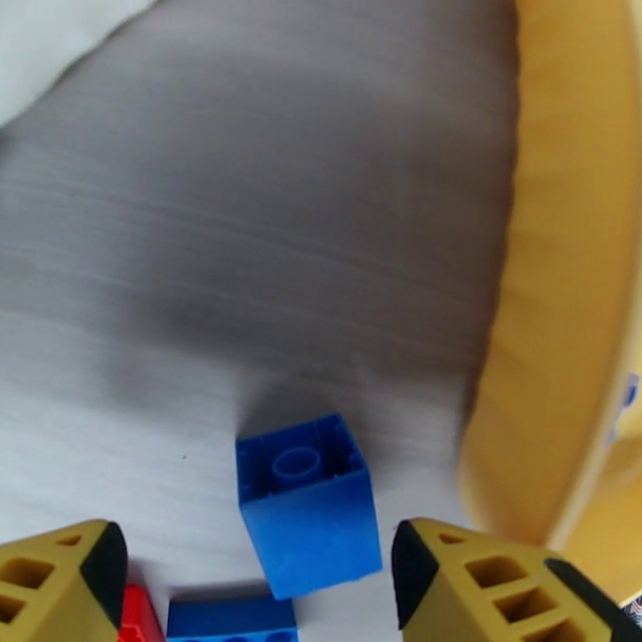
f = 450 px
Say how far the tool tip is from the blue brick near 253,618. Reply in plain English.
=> Something like 7.0 centimetres.
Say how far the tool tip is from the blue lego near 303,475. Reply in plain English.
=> Something like 1.7 centimetres.
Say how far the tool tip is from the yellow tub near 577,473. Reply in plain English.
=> Something like 6.5 centimetres.
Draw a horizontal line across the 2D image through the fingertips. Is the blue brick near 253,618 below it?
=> Yes.
